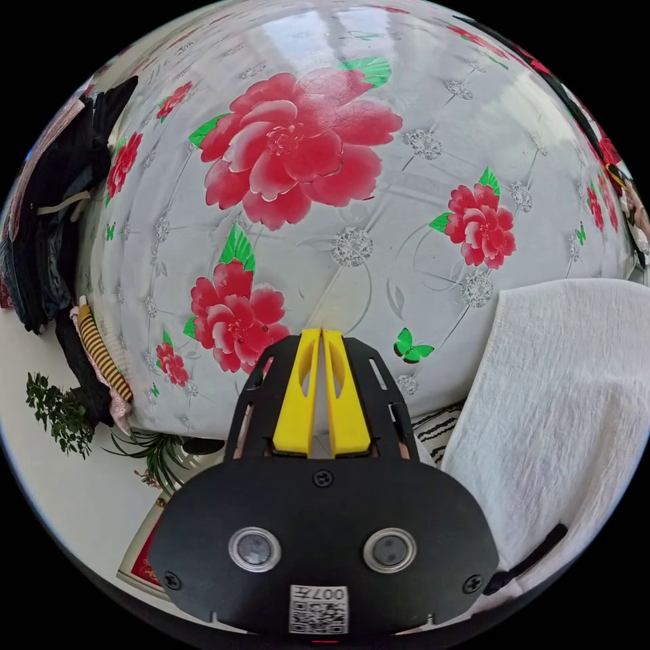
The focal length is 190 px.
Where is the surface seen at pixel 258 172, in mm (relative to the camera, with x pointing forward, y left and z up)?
(165, 79, 178)

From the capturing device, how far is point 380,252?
18.3 centimetres

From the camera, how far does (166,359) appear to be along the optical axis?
300mm

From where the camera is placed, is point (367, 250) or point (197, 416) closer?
point (367, 250)

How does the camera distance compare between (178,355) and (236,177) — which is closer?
(236,177)

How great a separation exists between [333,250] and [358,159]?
104 mm

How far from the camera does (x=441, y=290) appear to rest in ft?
0.605

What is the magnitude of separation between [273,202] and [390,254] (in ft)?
0.457

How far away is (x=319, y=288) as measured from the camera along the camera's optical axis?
207 mm

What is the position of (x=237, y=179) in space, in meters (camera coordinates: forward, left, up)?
(0.170, 0.108, 0.179)

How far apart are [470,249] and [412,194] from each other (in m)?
0.087

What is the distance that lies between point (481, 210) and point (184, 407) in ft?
2.007

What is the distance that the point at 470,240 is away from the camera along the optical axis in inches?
6.31

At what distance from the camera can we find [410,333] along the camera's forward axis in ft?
0.669

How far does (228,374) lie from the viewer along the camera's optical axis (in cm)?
27.4

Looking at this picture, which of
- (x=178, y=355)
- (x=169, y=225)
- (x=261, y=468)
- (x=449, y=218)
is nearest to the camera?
(x=261, y=468)

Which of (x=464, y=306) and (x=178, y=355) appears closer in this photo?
(x=464, y=306)

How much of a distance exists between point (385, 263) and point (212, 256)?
8.34 inches

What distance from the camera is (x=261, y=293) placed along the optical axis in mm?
220

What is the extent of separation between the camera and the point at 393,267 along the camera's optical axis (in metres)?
0.186

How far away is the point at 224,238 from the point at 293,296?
0.116 metres

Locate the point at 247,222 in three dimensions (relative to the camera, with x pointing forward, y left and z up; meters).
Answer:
(0.189, 0.093, 0.124)

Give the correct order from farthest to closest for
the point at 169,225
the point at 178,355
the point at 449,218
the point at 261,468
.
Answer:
1. the point at 178,355
2. the point at 169,225
3. the point at 449,218
4. the point at 261,468
